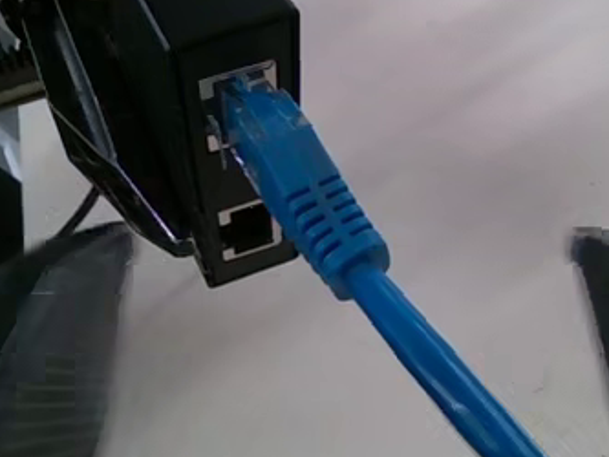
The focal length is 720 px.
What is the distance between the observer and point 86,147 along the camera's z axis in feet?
0.448

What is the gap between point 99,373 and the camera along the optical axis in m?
0.087

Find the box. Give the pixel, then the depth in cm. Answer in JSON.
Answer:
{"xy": [181, 8], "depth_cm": 10.7}

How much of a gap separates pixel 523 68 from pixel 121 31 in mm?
224

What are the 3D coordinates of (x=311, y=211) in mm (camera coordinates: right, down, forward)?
(1, -2, 92)

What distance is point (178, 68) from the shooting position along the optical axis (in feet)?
0.346

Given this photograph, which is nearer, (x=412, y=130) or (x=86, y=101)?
(x=86, y=101)

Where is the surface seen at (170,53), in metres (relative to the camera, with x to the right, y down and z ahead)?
(-0.019, -0.025, 0.104)

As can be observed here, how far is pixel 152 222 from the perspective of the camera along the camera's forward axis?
0.134 m

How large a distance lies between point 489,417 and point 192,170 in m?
0.062

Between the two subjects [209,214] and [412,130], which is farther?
[412,130]

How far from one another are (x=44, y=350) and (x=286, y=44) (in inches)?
2.42

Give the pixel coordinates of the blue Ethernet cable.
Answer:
[304, 192]

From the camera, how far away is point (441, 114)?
31.1 centimetres

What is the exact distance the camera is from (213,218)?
12.1 cm

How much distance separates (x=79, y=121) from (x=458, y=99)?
21.0cm

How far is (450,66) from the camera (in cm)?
32.9

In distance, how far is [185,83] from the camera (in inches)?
4.21
